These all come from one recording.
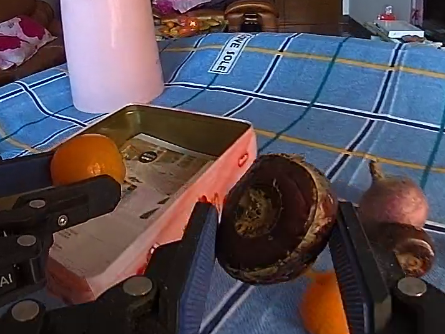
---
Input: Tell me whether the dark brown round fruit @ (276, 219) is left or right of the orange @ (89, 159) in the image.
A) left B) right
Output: B)
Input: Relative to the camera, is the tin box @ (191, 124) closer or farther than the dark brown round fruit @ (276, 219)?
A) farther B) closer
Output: A)
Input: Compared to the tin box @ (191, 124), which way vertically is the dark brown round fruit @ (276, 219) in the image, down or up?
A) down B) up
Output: A)
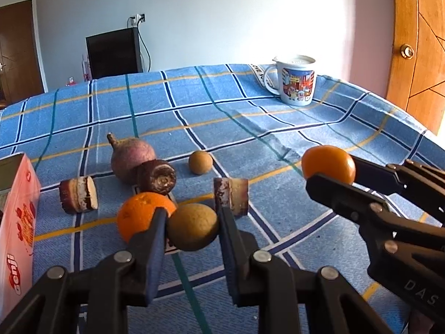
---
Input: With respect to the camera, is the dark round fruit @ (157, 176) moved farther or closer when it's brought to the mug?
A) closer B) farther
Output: B)
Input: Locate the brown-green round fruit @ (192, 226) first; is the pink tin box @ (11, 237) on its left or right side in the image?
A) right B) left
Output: B)
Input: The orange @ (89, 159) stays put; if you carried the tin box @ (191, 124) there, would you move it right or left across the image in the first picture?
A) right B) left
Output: B)
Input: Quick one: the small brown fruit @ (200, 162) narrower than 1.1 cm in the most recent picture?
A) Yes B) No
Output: B)
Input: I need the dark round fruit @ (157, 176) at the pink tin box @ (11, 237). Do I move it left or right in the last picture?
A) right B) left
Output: B)
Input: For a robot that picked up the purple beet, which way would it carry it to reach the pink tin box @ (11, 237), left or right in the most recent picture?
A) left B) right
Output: A)
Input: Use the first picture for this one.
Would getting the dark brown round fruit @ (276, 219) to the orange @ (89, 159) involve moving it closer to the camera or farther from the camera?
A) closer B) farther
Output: B)
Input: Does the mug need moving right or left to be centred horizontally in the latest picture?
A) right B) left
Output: B)
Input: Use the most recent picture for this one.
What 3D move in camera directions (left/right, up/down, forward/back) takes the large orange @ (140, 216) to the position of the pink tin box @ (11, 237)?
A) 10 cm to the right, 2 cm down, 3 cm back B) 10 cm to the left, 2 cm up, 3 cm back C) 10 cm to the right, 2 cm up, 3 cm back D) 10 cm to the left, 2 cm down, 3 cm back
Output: D)
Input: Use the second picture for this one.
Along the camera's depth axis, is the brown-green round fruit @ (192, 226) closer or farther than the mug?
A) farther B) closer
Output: B)
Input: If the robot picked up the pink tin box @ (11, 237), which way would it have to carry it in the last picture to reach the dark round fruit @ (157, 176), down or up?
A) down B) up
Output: B)
